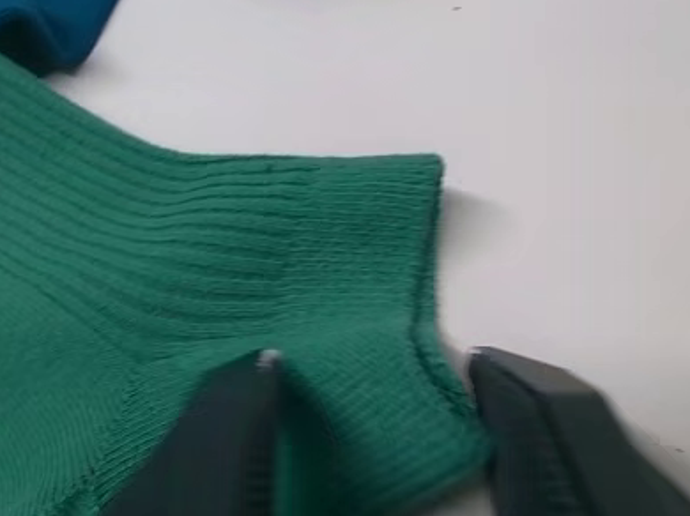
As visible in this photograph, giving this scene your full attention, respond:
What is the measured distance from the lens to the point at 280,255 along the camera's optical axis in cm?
11.6

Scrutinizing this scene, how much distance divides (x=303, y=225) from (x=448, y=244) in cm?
2.6

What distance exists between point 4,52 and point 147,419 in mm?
117

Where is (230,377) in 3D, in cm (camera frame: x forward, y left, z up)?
(8.5, 1.4, -1.5)

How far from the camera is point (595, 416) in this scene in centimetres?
7.4

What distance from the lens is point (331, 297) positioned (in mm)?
113

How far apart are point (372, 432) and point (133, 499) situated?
0.126ft

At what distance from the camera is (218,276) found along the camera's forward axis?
11.6 cm

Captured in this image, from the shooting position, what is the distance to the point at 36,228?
13.5 cm

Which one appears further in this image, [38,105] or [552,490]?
[38,105]

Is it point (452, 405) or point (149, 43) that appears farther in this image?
point (149, 43)

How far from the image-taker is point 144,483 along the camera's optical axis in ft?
0.213

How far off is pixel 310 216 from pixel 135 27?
99 millimetres

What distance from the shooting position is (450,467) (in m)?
0.090

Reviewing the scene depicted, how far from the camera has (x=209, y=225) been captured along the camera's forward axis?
0.119m

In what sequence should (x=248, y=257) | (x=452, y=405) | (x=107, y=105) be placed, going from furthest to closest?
(x=107, y=105)
(x=248, y=257)
(x=452, y=405)

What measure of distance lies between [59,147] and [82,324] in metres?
0.045

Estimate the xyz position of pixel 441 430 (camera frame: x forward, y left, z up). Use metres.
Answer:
(0.092, -0.013, -0.023)

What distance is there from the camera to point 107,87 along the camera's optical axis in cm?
17.2

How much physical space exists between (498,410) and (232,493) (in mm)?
38

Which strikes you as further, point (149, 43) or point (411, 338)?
point (149, 43)

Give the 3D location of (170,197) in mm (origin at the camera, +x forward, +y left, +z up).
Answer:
(130, 33, 11)

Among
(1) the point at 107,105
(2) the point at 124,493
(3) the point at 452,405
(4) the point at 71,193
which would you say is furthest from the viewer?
(1) the point at 107,105
